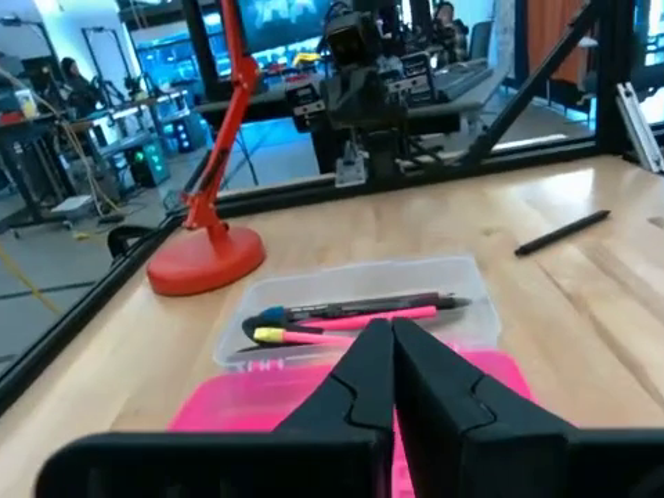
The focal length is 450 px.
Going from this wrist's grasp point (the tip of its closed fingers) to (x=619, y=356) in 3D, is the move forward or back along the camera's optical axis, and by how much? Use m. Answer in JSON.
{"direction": "forward", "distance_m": 0.203}

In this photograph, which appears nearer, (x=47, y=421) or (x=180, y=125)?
(x=47, y=421)

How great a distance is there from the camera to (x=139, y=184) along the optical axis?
183.44 inches

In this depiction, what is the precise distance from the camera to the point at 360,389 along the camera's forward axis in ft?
0.224

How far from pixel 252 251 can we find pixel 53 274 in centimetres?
318.8

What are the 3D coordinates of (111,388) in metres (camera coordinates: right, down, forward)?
(-0.193, 0.122, 0.395)

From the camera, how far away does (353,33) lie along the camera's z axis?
1.663ft

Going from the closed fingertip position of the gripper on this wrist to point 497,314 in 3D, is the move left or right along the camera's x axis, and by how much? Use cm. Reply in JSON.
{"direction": "right", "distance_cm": 13.1}

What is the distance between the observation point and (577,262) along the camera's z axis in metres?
0.436

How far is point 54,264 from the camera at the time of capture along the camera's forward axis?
3.366 meters

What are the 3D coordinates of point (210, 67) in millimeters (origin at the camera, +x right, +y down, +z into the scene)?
(-327, -493, 1225)

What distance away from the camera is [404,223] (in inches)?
24.02

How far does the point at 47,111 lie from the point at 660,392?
4.792 meters

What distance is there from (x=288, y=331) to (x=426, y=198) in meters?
0.387

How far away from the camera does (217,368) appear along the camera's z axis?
0.393 metres

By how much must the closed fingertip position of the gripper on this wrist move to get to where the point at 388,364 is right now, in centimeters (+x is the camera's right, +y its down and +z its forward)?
(-0.4, 0.0, -3.1)

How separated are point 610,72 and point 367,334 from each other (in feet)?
2.503

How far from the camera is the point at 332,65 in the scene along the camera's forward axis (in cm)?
58.3

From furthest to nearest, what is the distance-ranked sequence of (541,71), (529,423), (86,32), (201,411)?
(86,32)
(541,71)
(201,411)
(529,423)

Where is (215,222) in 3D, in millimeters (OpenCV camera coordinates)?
(-151, -35, 587)

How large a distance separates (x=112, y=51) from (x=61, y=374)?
5204 mm

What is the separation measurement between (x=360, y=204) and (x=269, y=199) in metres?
0.163

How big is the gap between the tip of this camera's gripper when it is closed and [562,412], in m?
0.233

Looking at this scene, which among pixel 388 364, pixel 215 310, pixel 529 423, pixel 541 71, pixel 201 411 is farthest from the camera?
pixel 541 71

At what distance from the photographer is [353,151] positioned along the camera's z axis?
2.940 feet

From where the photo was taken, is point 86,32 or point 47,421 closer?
point 47,421
